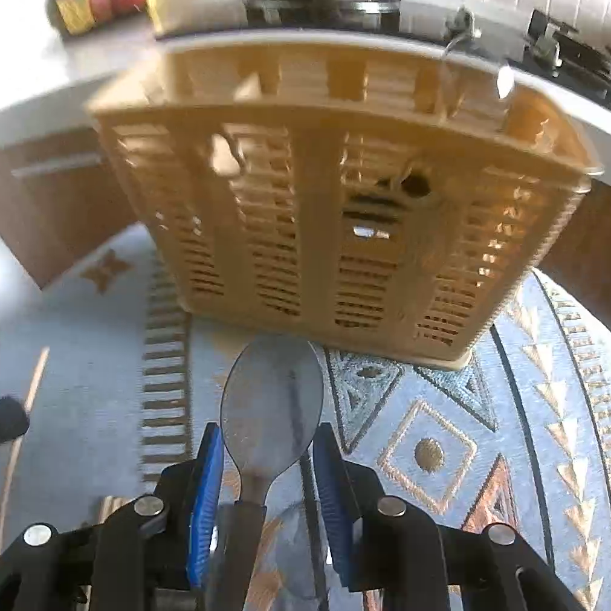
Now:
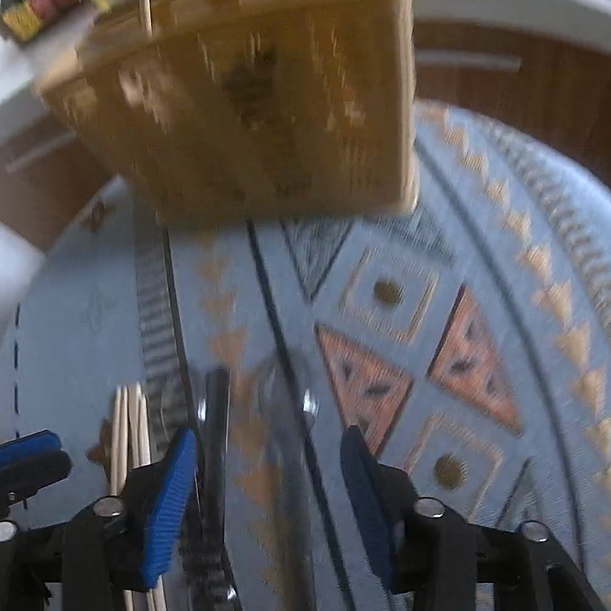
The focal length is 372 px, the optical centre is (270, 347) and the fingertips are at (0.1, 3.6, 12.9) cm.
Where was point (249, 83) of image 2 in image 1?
[381, 204]
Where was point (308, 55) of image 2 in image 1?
[466, 202]
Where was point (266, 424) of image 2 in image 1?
[281, 576]
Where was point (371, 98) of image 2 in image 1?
[499, 260]
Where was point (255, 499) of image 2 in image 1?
out of view
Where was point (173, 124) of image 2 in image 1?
[254, 213]
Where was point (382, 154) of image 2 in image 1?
[472, 315]
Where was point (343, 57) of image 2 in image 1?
[501, 217]
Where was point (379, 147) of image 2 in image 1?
[474, 308]
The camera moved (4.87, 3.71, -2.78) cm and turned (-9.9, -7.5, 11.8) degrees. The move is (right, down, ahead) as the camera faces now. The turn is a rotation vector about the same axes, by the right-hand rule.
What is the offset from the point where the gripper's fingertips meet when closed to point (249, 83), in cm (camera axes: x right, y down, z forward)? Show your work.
In image 1: (381, 204)
Lens distortion: noticeable, but triangulation still works here
Corrected for the turn = (381, 204) rotated by (9.9, 7.5, -11.8) degrees = (406, 86)
Disparity in x = 406 - 249 = 157 px
Pixels from centre = 406 - 270 = 136 px
Depth = (focal length · move right - pixels from centre · move ahead) / disparity = (372 · 4.87 - 136 · (-2.78)) / 157 = (1811.64 - (-378.08)) / 157 = 2189.72 / 157 = 13.9 cm
Right of the camera ≈ -1.0 cm
Down from the camera ≈ -12.1 cm
Offset = (right, down, depth) - fingertips = (-1.0, -12.1, 13.9) - (0.1, 3.6, 12.9) = (-1.1, -15.7, 1.0) cm
Is that point where the fingertips would close? no
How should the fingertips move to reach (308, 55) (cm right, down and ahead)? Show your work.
In image 1: (466, 202)
Lens distortion: too large to triangulate
Depth ≈ 11.2 cm
Right of the camera ≈ 1.5 cm
Down from the camera ≈ -11.4 cm
Offset = (right, down, depth) - fingertips = (1.5, -11.4, 11.2) - (0.1, 3.6, 12.9) = (1.4, -15.0, -1.7) cm
Is that point where the fingertips would close? no
